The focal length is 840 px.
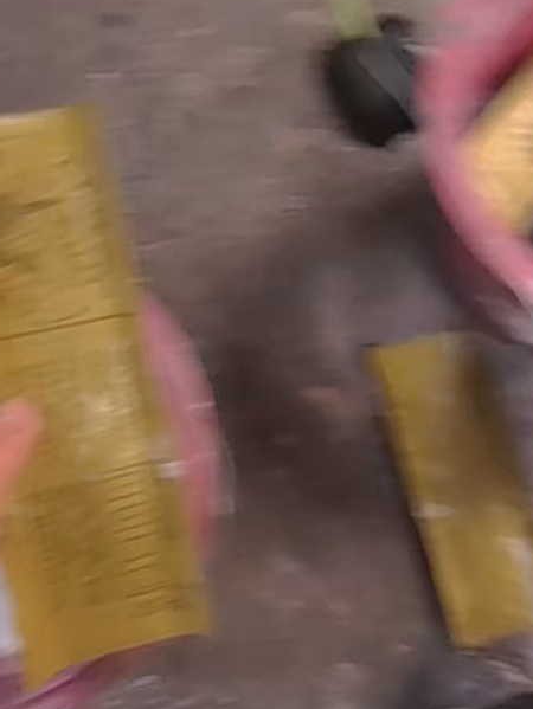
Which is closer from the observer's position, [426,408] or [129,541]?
[129,541]

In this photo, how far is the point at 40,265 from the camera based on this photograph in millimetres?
333

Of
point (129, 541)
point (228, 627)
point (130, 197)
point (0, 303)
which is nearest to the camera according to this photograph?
point (0, 303)

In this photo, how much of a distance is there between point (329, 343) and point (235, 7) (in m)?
0.309

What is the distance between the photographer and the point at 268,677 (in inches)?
24.55

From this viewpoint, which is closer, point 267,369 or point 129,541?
point 129,541

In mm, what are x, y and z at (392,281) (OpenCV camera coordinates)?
(100, -58, 668)

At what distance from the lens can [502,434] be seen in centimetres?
64.5

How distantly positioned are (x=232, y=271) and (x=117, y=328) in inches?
13.41

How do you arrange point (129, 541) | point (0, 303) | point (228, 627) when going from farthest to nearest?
point (228, 627) → point (129, 541) → point (0, 303)

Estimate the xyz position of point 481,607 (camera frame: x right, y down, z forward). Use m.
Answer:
(0.158, 0.187, 0.618)

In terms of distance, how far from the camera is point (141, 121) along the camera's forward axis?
71.5cm

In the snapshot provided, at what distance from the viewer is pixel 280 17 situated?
0.723m

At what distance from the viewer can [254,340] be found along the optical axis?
67.0cm

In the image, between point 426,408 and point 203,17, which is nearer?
point 426,408

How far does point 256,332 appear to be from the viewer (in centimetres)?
67.0

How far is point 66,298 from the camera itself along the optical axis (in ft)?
1.112

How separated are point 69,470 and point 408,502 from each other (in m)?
0.350

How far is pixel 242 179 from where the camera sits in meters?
0.694

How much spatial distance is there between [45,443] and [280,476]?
32.8cm

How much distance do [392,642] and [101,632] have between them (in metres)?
0.318

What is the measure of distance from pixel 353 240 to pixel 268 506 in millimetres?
220

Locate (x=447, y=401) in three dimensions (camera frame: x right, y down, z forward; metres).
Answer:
(0.139, 0.036, 0.648)
